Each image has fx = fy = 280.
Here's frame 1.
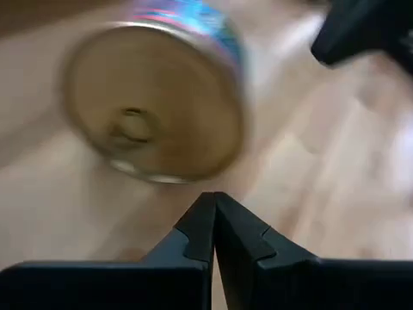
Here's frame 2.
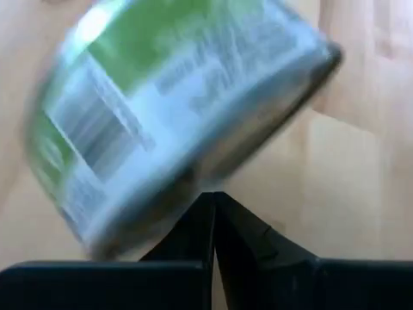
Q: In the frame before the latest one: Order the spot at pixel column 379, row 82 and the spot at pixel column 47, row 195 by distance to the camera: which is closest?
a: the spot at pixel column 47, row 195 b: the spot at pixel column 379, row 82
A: a
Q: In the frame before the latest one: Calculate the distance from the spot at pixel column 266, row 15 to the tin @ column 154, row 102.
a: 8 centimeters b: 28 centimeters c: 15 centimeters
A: b
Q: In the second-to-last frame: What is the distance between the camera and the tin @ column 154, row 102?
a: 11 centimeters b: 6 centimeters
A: a
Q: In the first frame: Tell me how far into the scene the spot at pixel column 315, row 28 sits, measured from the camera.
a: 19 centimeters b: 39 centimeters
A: b
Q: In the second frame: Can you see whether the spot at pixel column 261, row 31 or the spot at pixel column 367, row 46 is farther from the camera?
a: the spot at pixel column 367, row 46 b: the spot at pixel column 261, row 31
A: a
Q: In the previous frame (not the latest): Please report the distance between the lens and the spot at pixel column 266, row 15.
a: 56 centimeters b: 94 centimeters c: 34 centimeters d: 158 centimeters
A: c
